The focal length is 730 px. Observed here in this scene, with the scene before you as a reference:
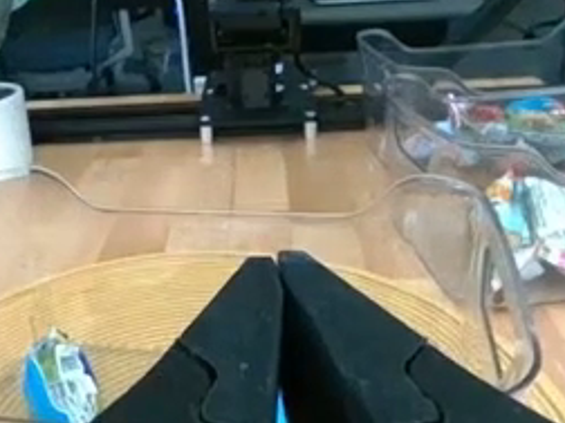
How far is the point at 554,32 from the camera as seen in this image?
0.74 metres

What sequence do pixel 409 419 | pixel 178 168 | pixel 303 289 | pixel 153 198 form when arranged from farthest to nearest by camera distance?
pixel 178 168, pixel 153 198, pixel 303 289, pixel 409 419

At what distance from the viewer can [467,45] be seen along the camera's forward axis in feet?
2.42

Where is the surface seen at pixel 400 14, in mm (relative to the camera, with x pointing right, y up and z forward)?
(169, 288, 1062)

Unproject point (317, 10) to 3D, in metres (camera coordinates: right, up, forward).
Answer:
(0.050, 0.300, 1.073)

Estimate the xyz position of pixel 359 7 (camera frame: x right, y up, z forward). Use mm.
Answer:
(112, 302, 1071)

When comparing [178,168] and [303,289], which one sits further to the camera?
[178,168]

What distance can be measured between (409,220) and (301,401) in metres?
0.49

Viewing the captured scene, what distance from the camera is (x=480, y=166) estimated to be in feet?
1.54

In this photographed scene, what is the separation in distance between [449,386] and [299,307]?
0.02m

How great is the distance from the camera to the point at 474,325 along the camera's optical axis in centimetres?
43.8

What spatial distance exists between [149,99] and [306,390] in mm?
796

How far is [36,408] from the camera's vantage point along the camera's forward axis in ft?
1.14

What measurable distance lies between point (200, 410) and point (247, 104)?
71.7 centimetres

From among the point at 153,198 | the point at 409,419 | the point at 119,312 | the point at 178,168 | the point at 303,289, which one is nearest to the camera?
the point at 409,419

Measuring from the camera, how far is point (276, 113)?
76.0 cm

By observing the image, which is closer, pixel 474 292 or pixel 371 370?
pixel 371 370

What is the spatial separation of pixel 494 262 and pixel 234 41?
14.47 inches

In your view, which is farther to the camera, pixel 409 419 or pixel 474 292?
pixel 474 292

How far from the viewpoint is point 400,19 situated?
106.0 cm

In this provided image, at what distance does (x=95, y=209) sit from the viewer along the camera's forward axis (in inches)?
23.71

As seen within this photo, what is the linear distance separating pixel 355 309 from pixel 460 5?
1059mm

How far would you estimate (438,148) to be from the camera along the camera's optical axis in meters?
0.47
